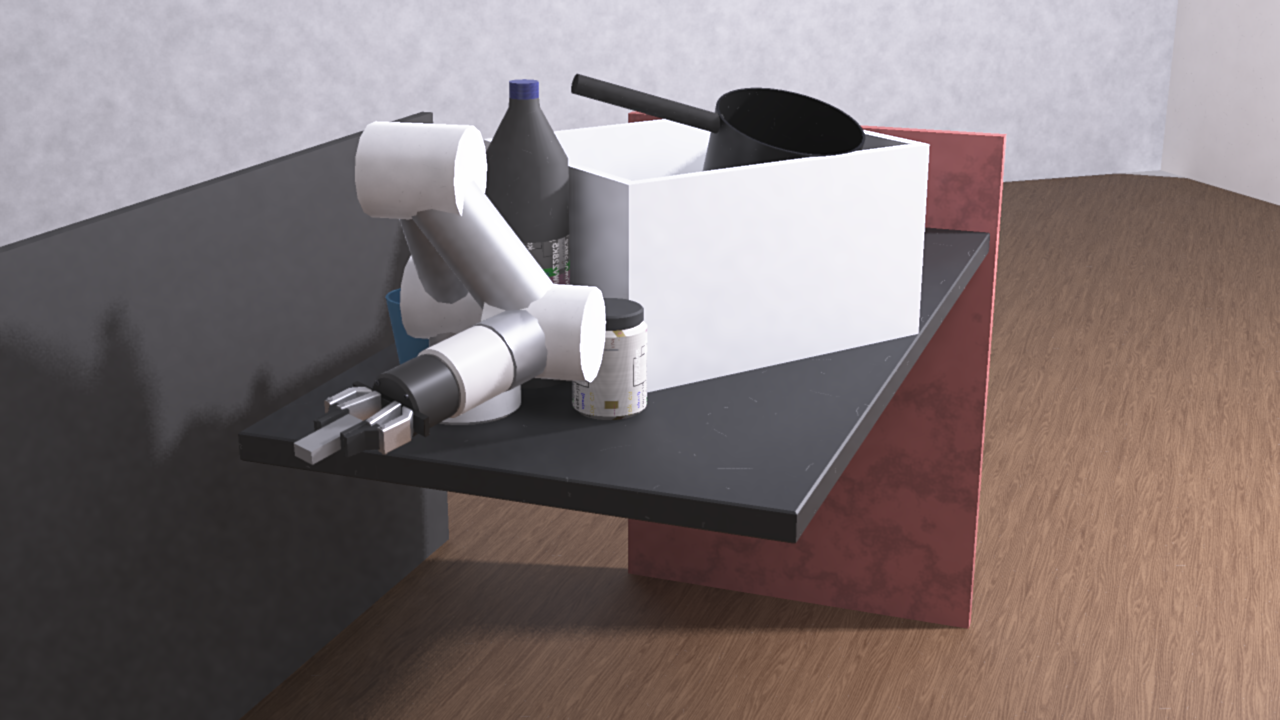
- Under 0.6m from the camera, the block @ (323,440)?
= no
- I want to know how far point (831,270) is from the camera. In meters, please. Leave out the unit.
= 1.75
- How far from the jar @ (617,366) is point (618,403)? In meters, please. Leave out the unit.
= 0.04
